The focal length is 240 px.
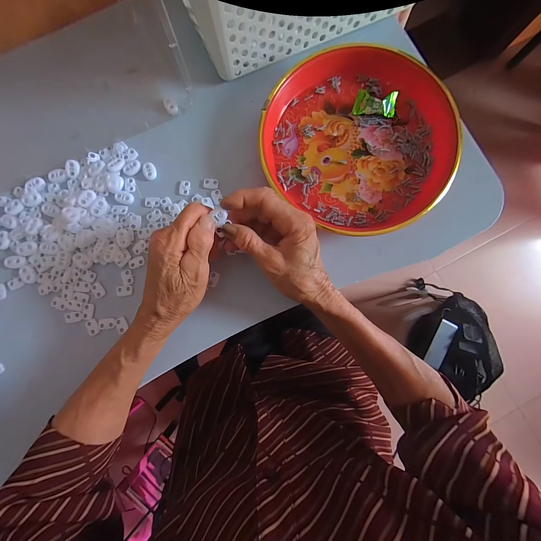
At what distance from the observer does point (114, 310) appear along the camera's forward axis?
11.24 inches

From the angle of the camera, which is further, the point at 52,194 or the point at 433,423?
the point at 52,194

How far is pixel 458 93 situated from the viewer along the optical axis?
3.889 feet

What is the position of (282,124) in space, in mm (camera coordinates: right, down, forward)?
(15, -180, 301)

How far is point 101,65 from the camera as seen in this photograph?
1.023 feet

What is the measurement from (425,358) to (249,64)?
0.71m

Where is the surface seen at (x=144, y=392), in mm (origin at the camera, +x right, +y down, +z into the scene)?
(-486, 473, 941)

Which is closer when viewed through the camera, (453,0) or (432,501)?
(432,501)

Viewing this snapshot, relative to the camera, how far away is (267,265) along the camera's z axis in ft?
0.73

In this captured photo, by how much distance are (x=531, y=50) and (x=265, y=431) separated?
189.2 centimetres

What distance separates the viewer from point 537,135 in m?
1.06

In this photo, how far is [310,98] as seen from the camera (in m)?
0.30

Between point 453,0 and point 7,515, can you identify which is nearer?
point 7,515

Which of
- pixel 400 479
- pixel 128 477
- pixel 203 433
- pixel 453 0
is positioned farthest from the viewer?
pixel 453 0

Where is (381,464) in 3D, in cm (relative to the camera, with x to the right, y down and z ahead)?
(10.7, 18.7, 23.4)

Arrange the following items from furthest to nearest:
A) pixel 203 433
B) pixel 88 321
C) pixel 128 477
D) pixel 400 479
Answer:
pixel 128 477 → pixel 203 433 → pixel 88 321 → pixel 400 479

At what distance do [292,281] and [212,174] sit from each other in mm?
177

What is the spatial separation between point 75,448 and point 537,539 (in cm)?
36.1

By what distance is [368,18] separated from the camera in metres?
0.30

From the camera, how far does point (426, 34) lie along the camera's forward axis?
1.35 m

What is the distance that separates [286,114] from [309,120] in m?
0.03

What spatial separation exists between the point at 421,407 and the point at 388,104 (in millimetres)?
340

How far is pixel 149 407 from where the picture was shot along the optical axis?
93.8 centimetres
